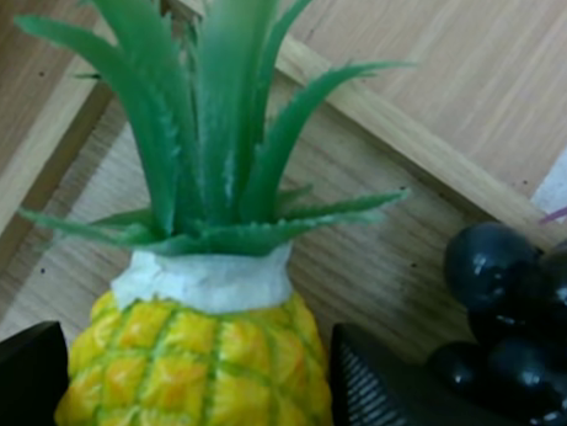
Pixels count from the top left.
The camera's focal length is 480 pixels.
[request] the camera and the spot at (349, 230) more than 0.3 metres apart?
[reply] no
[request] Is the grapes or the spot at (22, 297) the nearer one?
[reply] the grapes
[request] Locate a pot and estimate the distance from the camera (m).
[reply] pot not visible
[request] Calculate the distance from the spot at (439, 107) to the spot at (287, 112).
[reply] about 0.070 metres
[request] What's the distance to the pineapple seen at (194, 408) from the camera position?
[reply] about 0.080 metres
